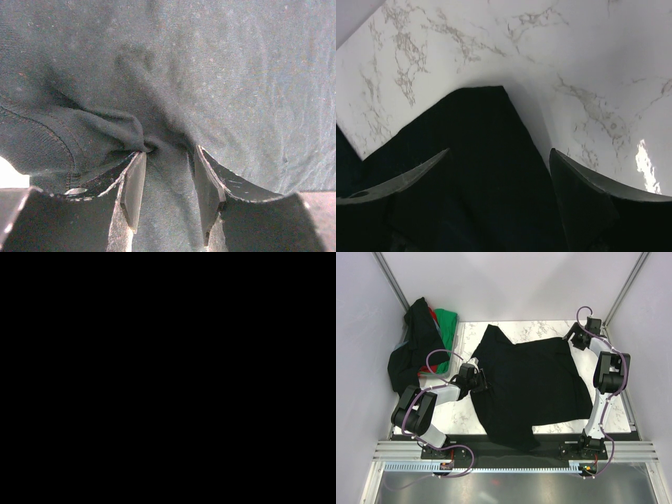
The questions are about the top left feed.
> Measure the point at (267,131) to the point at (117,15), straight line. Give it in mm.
183 mm or so.
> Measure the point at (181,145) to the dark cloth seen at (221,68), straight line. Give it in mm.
72 mm or so.
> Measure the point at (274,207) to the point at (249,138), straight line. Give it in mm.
177 mm or so.
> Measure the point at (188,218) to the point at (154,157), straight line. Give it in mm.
70 mm or so.
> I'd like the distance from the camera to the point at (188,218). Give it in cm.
Roughly 18.4 cm from the viewpoint.
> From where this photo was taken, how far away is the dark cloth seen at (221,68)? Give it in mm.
Its depth is about 170 mm.
